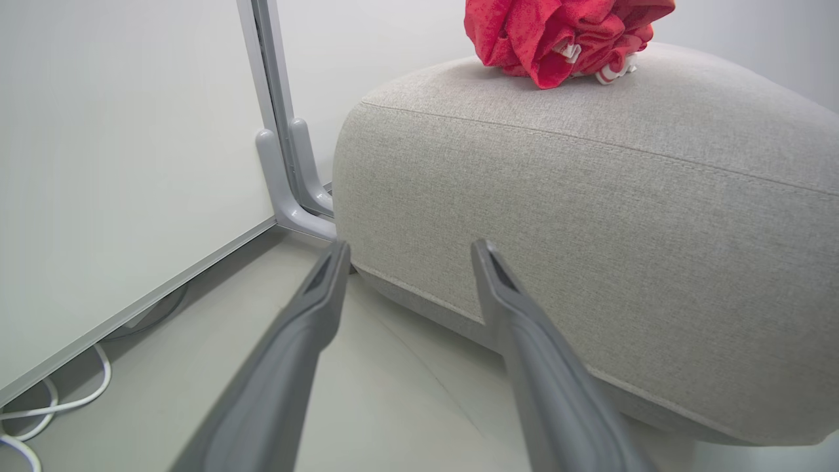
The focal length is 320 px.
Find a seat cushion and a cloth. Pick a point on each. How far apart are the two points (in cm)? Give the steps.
Seat cushion: at (645, 185), depth: about 23.6 cm
Cloth: at (552, 40), depth: about 28.1 cm
Gap across the image: about 14.4 cm
Depth gap = 28.1 - 23.6 = 4.5 cm
Total distance = sqrt(gap across the image^2 + depth gap^2) = sqrt(14.4^2 + 4.5^2) = 15.1 cm
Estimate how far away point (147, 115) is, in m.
0.391
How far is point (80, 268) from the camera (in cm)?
36.8
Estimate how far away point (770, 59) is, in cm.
87.3
